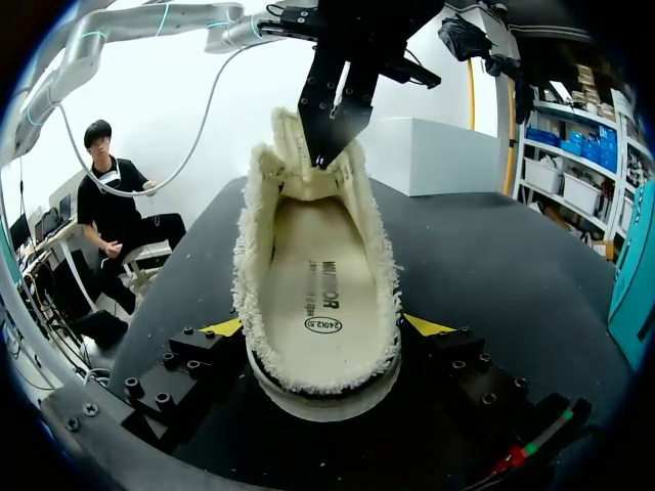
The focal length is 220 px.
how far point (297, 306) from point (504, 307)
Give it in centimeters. 15.4 cm
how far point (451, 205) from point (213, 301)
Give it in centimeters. 36.3 cm
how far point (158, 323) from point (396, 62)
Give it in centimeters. 26.5 cm
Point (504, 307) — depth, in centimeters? 12.2 cm
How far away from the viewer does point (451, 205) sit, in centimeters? 32.2 cm
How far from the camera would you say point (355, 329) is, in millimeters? 93 mm
